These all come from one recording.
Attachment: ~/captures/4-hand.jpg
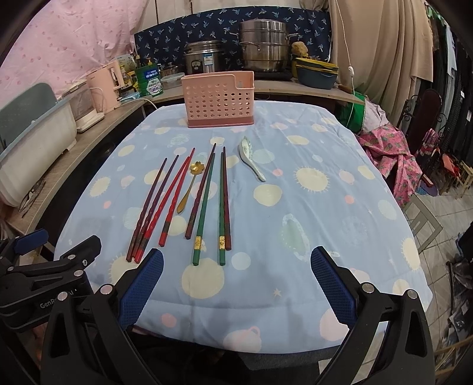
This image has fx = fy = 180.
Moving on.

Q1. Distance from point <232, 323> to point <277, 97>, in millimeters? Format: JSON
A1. {"answer_mm": 898}

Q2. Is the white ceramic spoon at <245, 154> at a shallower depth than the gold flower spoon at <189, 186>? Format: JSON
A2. {"answer": false}

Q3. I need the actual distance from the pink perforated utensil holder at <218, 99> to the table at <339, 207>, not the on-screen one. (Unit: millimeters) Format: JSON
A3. {"answer_mm": 372}

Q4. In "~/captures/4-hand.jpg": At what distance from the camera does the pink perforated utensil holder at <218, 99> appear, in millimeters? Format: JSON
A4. {"answer_mm": 414}

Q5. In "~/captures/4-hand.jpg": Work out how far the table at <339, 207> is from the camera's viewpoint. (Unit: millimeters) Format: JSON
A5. {"answer_mm": 267}

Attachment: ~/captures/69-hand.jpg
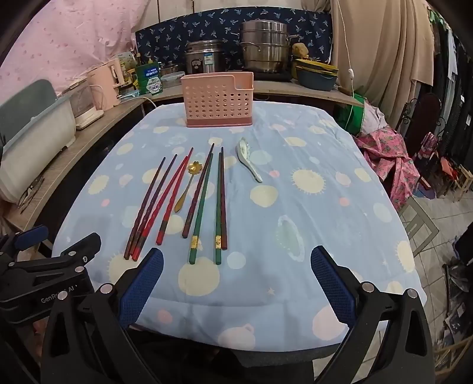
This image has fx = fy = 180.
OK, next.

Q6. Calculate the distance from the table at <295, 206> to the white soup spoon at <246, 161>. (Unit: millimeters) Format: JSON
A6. {"answer_mm": 132}

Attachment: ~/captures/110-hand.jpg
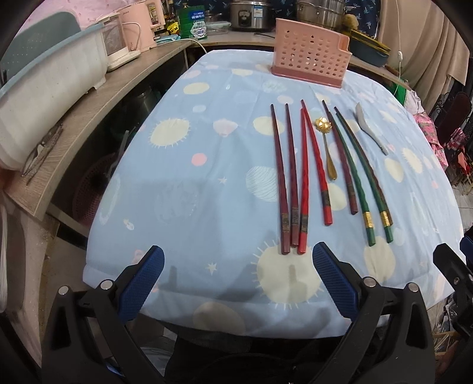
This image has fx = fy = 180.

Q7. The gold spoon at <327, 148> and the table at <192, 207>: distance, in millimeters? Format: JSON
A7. {"answer_mm": 194}

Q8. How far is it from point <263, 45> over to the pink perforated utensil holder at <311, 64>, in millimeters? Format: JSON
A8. {"answer_mm": 376}

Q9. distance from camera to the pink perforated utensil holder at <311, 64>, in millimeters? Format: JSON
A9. {"answer_mm": 313}

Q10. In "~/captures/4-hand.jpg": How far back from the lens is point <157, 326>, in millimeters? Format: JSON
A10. {"answer_mm": 162}

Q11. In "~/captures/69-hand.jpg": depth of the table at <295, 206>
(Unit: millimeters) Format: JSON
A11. {"answer_mm": 280}

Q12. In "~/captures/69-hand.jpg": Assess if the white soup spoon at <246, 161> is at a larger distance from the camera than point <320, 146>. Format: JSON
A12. {"answer": false}

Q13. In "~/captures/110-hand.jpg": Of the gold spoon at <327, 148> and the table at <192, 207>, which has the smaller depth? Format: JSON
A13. {"answer": "table"}

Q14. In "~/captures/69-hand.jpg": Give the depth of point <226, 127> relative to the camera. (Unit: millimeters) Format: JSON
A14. {"answer_mm": 460}

